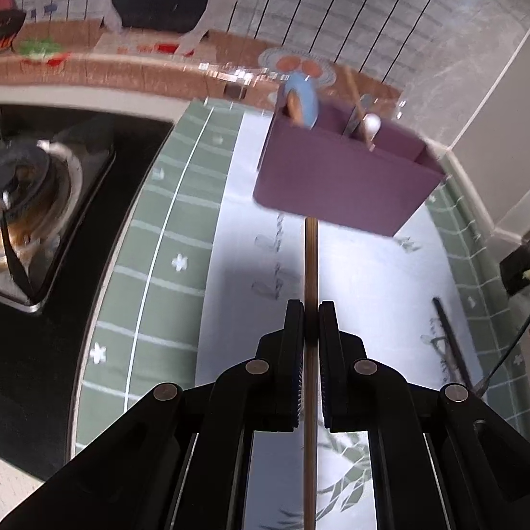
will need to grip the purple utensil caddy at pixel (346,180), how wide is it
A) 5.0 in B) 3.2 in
A)
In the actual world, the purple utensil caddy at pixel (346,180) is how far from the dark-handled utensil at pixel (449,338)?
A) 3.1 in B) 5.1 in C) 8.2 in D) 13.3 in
C)
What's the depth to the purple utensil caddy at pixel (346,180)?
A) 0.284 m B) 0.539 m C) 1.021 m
A)
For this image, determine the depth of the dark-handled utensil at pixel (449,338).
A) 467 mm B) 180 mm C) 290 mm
C)
